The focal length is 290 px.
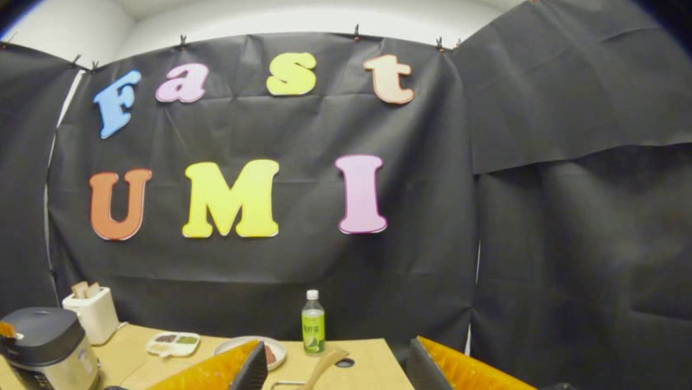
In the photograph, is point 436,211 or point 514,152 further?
point 436,211

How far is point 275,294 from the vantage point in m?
0.855

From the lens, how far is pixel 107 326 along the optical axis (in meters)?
0.530

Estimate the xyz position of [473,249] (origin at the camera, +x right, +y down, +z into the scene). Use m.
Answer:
(0.471, 0.212, 0.930)

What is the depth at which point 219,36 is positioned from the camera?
965 millimetres

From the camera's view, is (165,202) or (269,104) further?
(269,104)

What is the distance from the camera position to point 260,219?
0.897 m

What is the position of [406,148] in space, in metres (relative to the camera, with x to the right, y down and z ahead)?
(0.213, -0.188, 0.961)

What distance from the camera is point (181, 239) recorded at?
837 millimetres

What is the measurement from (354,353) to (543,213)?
2.321 feet

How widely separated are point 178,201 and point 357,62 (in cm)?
91.3

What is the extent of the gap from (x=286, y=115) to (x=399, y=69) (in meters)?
0.509

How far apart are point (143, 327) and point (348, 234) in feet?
2.707

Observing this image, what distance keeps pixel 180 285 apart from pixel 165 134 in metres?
0.640

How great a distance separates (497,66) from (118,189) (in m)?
1.496

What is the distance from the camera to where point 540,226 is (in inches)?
26.49

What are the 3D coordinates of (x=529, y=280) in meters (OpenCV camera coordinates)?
(0.563, 0.269, 0.678)

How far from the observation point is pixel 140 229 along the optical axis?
804 millimetres

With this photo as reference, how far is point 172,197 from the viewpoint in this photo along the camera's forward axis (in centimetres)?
85.4

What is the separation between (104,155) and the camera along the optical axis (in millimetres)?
806
